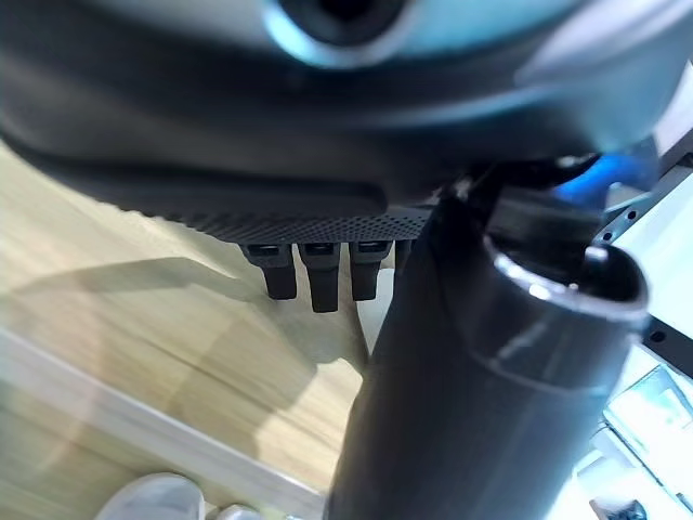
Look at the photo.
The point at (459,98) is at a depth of five centimetres.
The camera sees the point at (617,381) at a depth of seven centimetres.
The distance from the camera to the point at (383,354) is eight centimetres.
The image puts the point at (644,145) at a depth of seven centimetres.
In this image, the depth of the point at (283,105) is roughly five centimetres.
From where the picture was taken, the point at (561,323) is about six centimetres away.
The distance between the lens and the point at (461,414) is seven centimetres.
